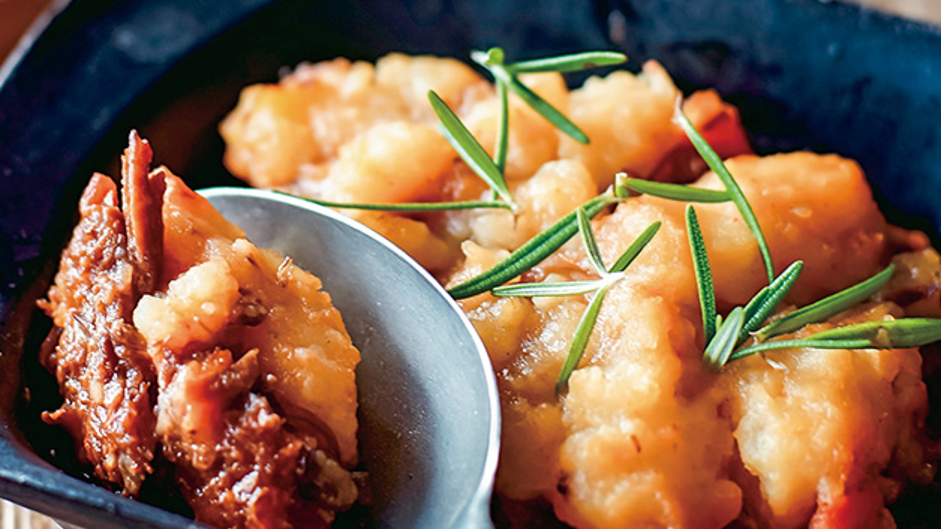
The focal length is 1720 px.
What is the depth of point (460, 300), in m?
0.26
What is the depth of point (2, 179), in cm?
28.0
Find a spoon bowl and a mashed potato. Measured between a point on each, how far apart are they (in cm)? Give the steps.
Spoon bowl: pixel (394, 376), depth ≈ 25.6 cm
Mashed potato: pixel (648, 331), depth ≈ 24.5 cm
Difference in the image plane ≈ 3.8 cm
Depth difference = 25.6 - 24.5 = 1.1 cm
Distance = √(difference in the image plane² + depth difference²) = √(3.8² + 1.1²) = 4.0 cm
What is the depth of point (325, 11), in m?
0.32
